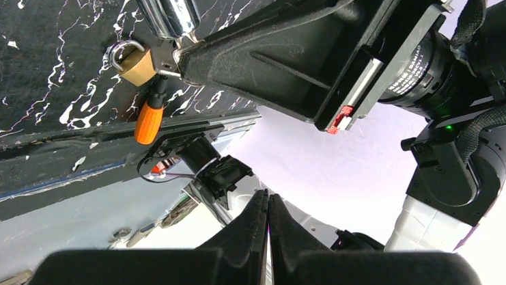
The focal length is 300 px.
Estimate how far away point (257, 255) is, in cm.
7.0
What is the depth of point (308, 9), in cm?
14.6
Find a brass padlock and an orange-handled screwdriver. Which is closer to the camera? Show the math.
Brass padlock: pixel (135, 68), depth ~ 27.1 cm
Orange-handled screwdriver: pixel (149, 120), depth ~ 35.5 cm
Depths: 27.1 < 35.5
Closer to the camera: brass padlock
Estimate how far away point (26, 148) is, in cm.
27.9
